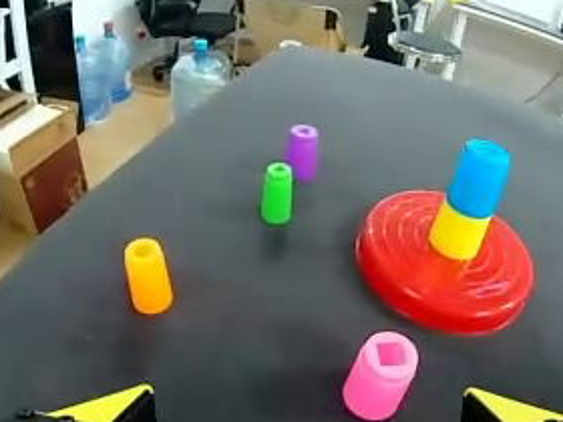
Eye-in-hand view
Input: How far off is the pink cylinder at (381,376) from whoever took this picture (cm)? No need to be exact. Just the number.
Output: 24
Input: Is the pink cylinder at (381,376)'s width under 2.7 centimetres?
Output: No.
